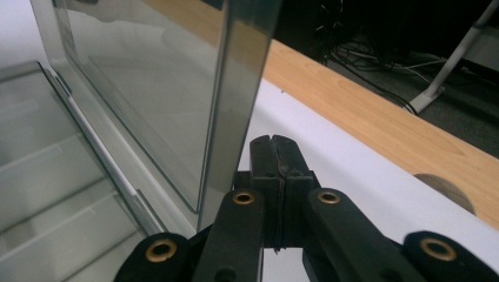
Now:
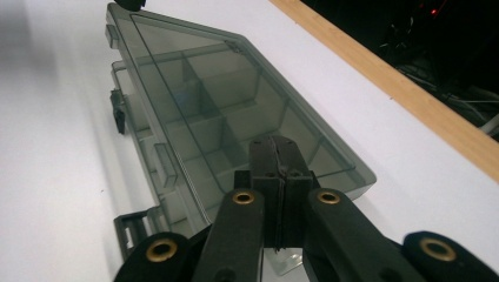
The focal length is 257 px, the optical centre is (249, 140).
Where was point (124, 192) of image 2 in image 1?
out of view
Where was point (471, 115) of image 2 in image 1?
[415, 80]
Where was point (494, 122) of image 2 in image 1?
[437, 83]
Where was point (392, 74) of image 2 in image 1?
[295, 59]
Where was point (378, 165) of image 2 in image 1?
hidden
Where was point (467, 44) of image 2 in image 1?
[396, 12]
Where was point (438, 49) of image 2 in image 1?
[372, 22]
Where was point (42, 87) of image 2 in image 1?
out of view
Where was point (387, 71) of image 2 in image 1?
[289, 56]
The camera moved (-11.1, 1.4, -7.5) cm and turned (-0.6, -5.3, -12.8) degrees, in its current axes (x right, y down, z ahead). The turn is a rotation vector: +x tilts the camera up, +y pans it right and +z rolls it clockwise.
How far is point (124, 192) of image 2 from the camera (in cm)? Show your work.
In image 1: out of view, so can't triangulate
Depth by eye ≈ 19.3 cm
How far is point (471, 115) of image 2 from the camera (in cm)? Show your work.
In image 1: (415, 80)
Lens distortion: small
Corrected for the turn = (415, 80) rotated by (0.6, 5.3, 12.8) degrees = (462, 117)
Shift in x = 462 - 471 = -9 px, too small to triangulate
Depth by eye ≈ 142.5 cm
